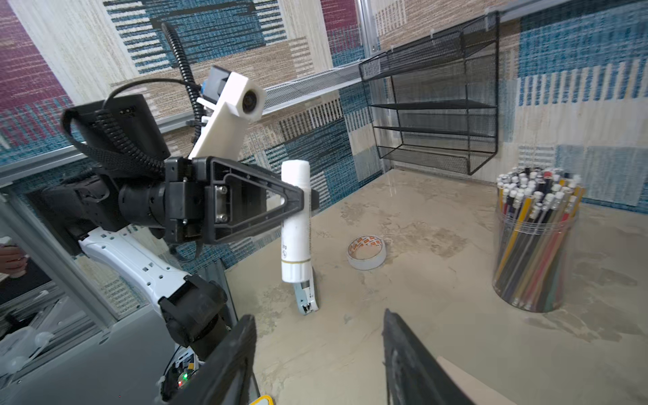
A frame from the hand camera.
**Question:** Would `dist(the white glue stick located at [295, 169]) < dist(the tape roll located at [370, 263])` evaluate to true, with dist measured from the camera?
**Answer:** Yes.

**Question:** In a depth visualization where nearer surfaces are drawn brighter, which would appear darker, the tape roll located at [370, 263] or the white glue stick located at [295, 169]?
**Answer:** The tape roll.

